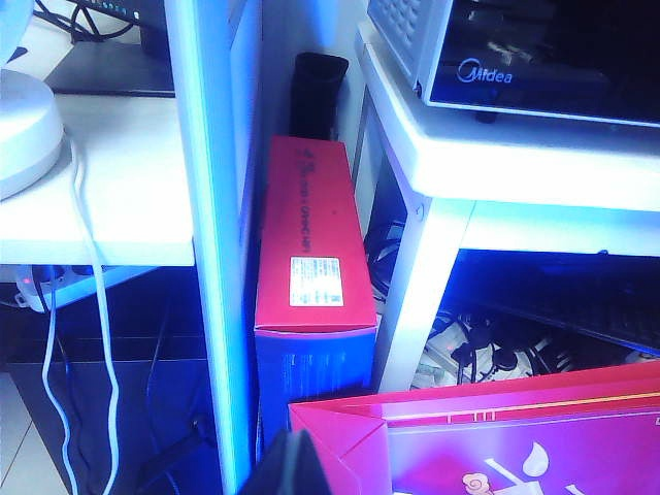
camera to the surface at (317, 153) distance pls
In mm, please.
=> 670 mm
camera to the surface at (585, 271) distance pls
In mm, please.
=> 794 mm
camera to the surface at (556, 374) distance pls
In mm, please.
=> 473 mm
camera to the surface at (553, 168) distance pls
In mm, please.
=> 378 mm
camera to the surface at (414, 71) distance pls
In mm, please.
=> 403 mm
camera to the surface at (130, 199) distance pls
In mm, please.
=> 370 mm
